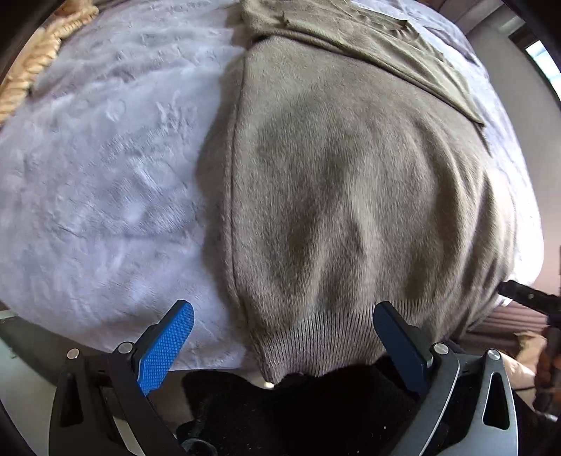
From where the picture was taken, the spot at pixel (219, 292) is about 12 centimeters away.
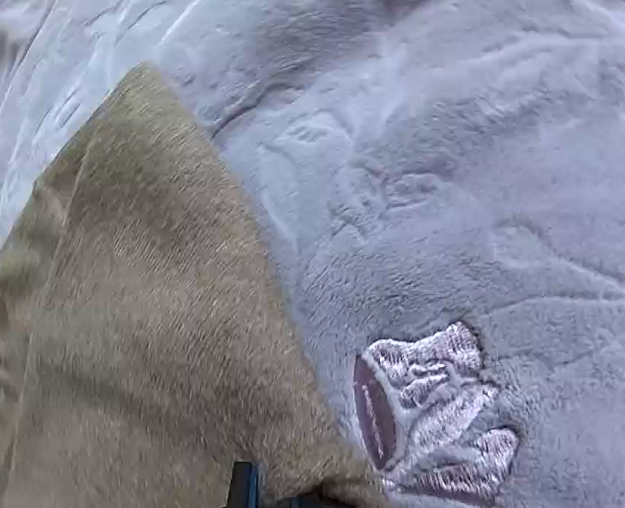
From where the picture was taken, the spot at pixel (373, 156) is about 12 centimeters away.
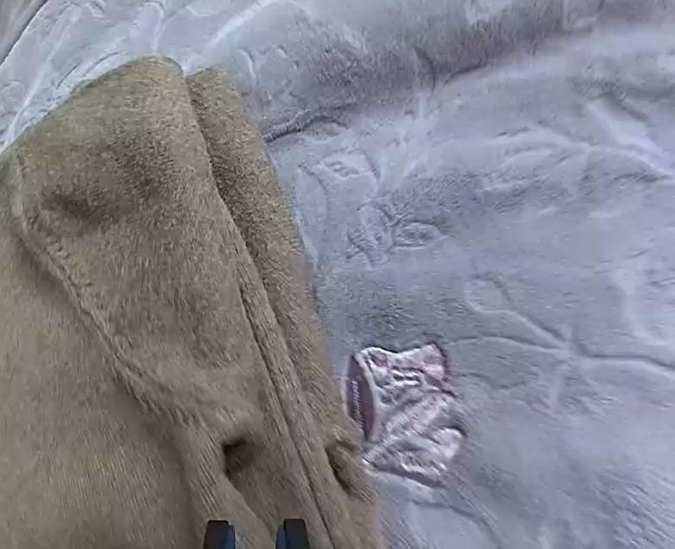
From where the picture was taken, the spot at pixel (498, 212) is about 14 centimeters away.
